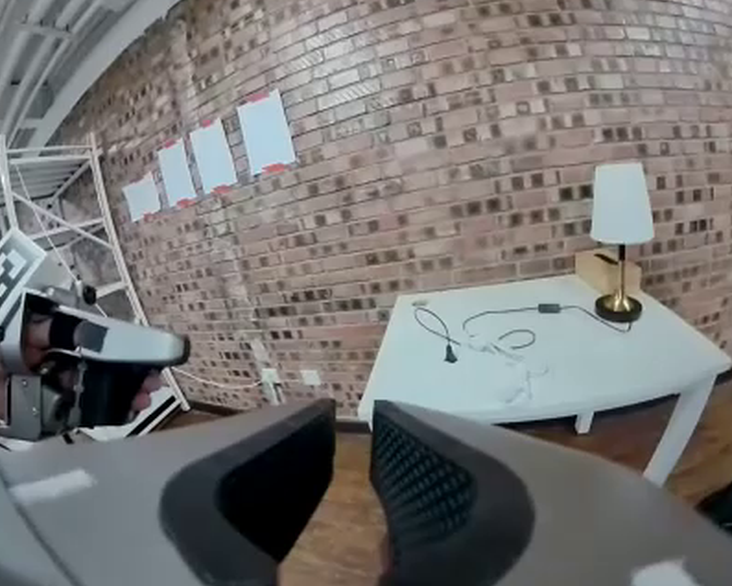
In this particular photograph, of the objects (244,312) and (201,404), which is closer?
(244,312)

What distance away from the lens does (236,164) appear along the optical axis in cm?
102.3

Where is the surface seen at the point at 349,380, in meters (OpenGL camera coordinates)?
(-0.076, -0.414, -1.294)

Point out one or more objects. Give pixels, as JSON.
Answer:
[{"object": "small lamp", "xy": [618, 233]}, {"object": "white table", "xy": [635, 347]}]

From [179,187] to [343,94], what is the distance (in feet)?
2.96

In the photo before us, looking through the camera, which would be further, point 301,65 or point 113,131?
point 113,131

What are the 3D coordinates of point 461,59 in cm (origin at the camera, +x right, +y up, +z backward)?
(32.5, 75.5, -70.8)

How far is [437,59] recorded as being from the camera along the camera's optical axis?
725 millimetres

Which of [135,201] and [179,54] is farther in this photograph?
[135,201]

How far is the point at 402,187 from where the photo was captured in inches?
36.20

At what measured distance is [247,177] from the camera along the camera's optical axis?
103.4 cm

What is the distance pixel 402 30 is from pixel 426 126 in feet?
1.18

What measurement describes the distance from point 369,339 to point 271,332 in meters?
0.48

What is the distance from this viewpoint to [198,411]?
1732 mm

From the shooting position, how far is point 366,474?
46.19 inches

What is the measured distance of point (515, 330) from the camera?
0.68m

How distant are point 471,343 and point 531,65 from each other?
2.961 feet

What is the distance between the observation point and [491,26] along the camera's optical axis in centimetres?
63.6
